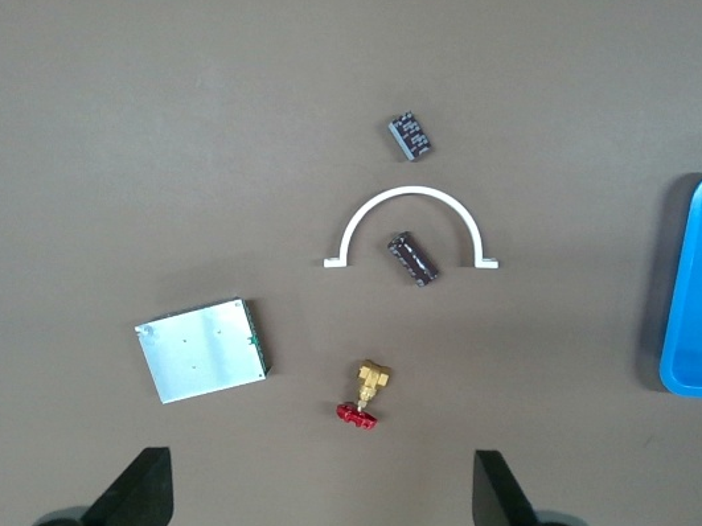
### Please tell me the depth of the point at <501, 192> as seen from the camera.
Its depth is about 59.5 centimeters.

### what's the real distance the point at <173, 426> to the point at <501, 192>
It comes to 49.8 centimeters.

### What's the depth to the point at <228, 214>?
About 60.7 centimeters.

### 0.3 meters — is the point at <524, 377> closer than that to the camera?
No.

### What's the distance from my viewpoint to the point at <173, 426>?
Looks like 64.6 centimeters.

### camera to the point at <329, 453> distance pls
I'd estimate 64.6 centimeters.

